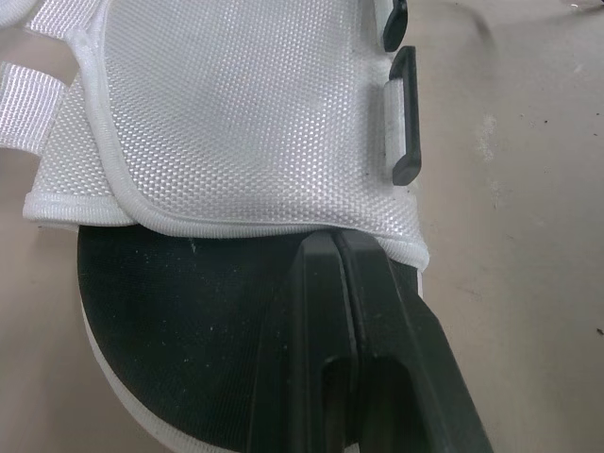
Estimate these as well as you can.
what depth is the spot at [214, 41] at
Give it in m. Round it. Return JSON. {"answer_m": 0.12}
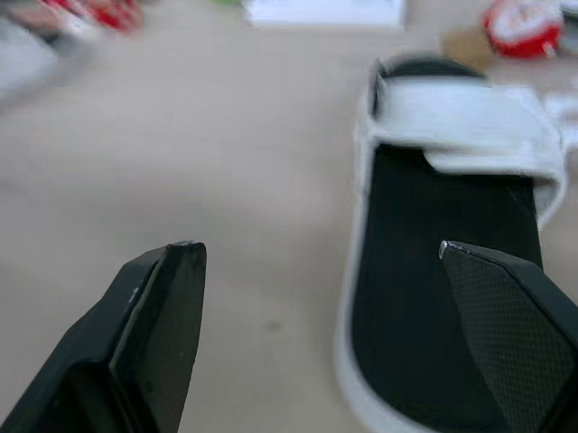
what depth is the spot at [114, 320] at
Give it in m. Round it. Return JSON. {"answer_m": 0.06}
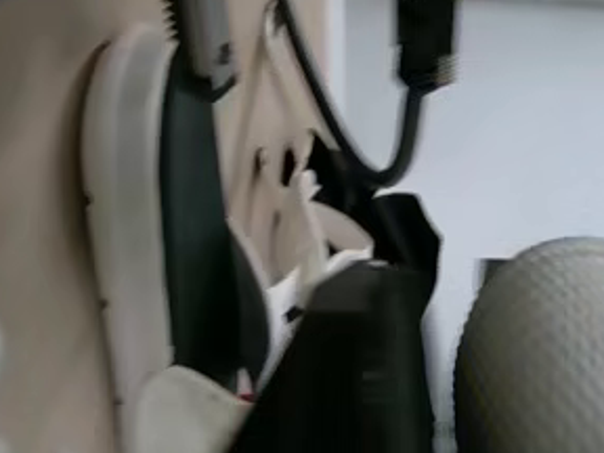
what depth is the spot at [187, 275] at
Give it in m. Round it. Return JSON. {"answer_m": 0.30}
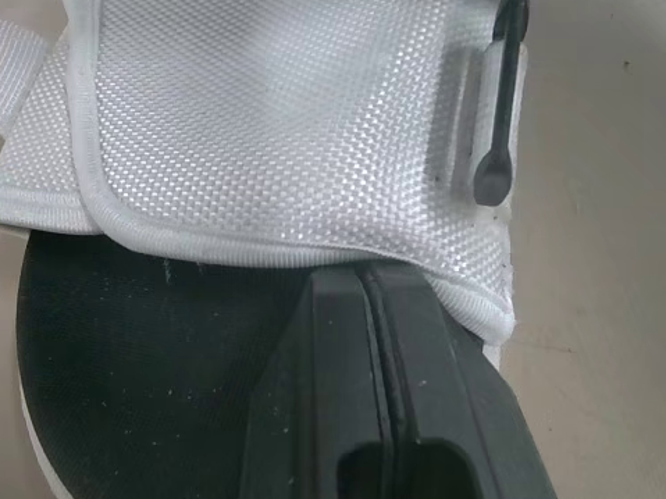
what depth is the spot at [494, 438] at
Give it in m. Round it. Return JSON. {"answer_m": 0.06}
